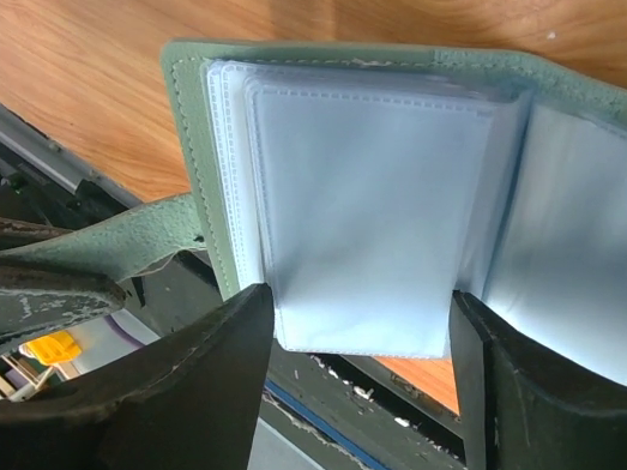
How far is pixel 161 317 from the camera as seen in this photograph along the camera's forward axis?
380 mm

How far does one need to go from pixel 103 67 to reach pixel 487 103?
19.2cm

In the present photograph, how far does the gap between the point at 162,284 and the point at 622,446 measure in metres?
0.327

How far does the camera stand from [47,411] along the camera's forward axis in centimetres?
5.9

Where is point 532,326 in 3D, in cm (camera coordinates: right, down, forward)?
(5.8, 2.4, 12.9)

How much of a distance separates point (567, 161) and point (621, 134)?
0.012 meters

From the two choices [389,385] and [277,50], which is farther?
[389,385]

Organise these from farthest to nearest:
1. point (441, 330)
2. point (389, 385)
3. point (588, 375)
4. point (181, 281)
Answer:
point (181, 281) > point (389, 385) > point (441, 330) > point (588, 375)

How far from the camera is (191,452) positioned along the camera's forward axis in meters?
0.089

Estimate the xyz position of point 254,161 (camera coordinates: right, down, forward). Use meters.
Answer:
(-0.013, -0.017, 0.123)

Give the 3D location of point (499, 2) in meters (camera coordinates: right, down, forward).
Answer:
(0.039, -0.049, 0.103)

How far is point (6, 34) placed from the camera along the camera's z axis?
28.8 cm

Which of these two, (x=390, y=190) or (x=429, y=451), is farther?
(x=429, y=451)

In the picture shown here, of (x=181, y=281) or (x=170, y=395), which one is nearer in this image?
(x=170, y=395)

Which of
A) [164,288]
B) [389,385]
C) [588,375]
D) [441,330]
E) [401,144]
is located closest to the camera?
[588,375]

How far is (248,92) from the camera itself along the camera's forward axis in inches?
4.40

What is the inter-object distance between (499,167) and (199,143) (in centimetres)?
7.0

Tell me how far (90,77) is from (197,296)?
0.133 meters

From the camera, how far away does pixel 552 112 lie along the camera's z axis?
97 mm

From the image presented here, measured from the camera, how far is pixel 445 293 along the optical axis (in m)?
0.137

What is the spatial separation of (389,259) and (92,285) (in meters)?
0.076

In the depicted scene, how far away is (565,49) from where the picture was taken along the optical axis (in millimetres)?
99

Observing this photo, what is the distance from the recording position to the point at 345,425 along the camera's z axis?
28.3 centimetres
